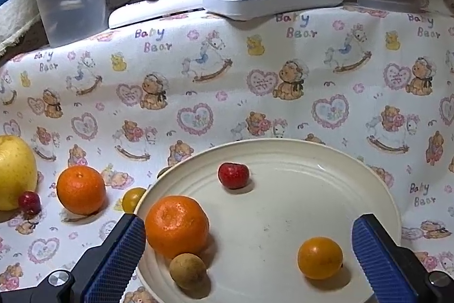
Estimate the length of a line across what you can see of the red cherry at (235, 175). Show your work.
Physical size ≈ 2.8 cm
Edge pixels: (218, 175), (249, 175)
Size in the image = 249 - 218 = 31 px
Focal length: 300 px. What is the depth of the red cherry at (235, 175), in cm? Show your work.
Depth = focal length · physical size / size in the image = 300 · 2.8 / 31 = 27.1 cm
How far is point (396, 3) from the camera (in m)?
0.25
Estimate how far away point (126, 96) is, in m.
0.28
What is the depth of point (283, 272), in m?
0.18
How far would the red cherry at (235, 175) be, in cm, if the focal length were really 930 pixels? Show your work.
Depth = focal length · physical size / size in the image = 930 · 2.8 / 31 = 84.0 cm
